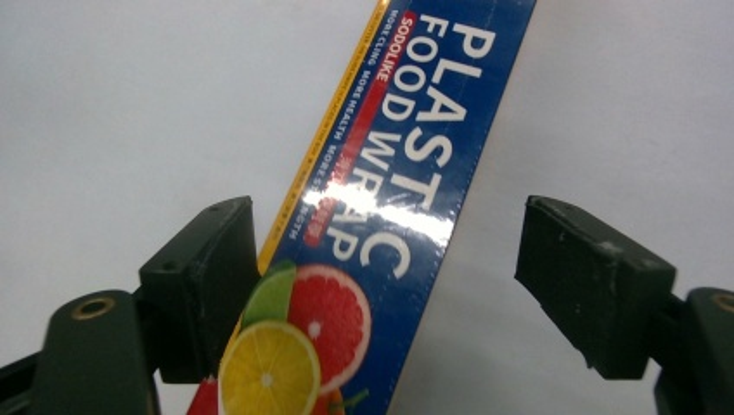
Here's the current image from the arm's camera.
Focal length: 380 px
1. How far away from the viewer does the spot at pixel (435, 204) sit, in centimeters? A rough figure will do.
The spot at pixel (435, 204) sits about 11 centimeters away.
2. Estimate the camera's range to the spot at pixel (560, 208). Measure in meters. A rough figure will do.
Depth: 0.09 meters.
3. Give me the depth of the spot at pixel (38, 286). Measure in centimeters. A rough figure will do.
I'd say 18 centimeters.
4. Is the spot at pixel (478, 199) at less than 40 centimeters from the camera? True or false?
true
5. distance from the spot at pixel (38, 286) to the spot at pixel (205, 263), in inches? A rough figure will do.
It's about 7 inches.
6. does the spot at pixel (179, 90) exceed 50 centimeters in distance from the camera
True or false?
false
